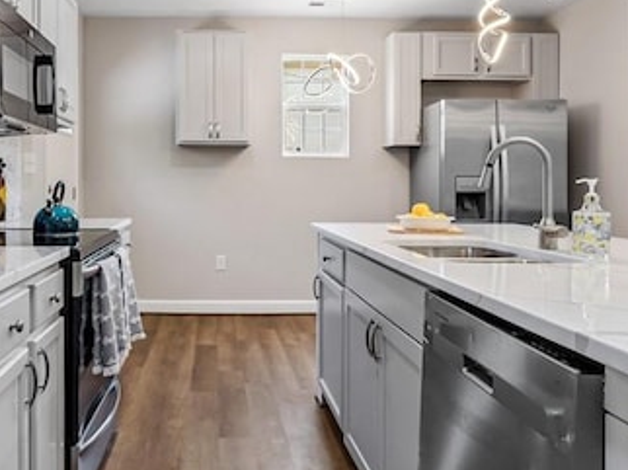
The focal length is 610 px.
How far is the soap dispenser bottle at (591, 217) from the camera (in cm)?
178.1
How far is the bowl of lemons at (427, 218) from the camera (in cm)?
272.8
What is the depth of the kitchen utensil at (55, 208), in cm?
220.9
